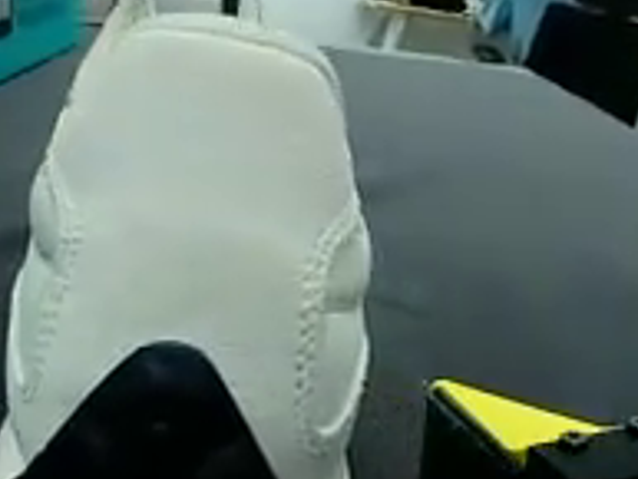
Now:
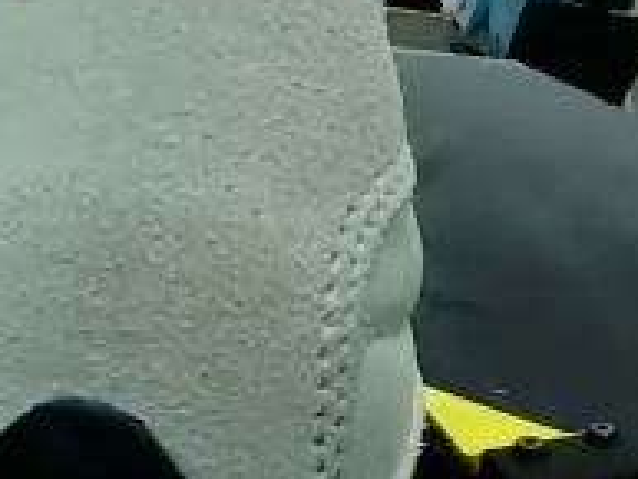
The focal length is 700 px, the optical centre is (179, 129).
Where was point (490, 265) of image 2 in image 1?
[455, 276]
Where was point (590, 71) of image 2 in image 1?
[606, 80]
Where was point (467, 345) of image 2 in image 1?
[406, 340]
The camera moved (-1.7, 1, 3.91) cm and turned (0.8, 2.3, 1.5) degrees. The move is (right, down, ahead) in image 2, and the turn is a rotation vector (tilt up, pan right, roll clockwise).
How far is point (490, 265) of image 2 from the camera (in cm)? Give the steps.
Match in image 1: (455, 276)
Lens distortion: too large to triangulate
Depth by eye: about 26.7 cm
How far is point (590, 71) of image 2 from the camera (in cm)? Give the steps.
Match in image 1: (606, 80)
Lens distortion: too large to triangulate
Depth by eye: about 178.1 cm
